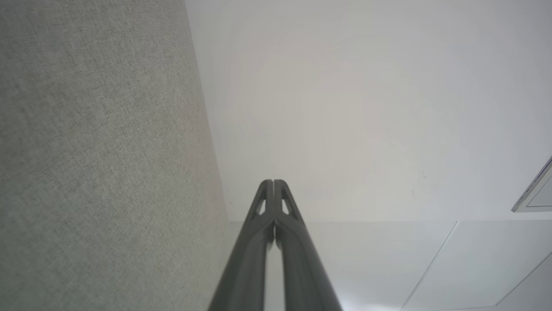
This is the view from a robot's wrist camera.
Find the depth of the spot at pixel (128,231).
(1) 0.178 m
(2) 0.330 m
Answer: 1
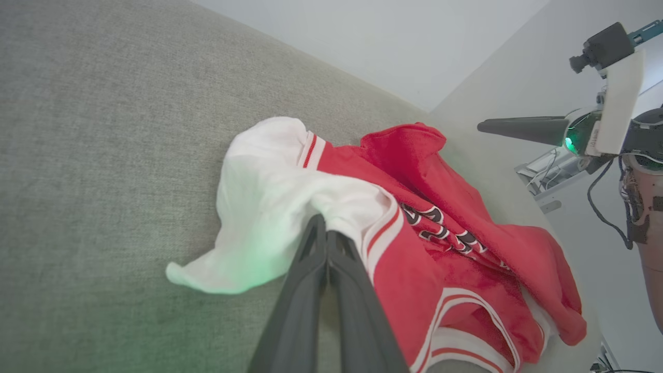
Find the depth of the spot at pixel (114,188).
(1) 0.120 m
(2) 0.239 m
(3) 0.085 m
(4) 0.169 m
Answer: 1
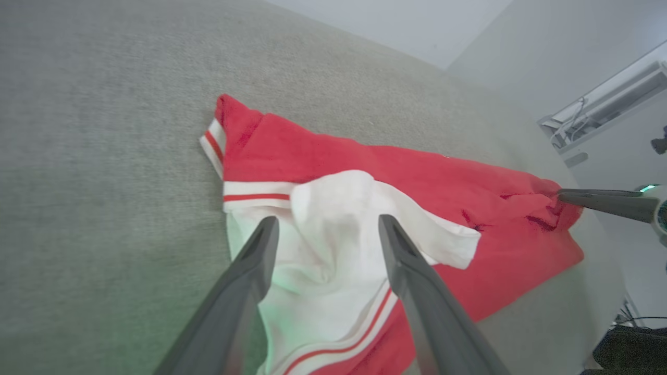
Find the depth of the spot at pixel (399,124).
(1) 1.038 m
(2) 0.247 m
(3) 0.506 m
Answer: 2
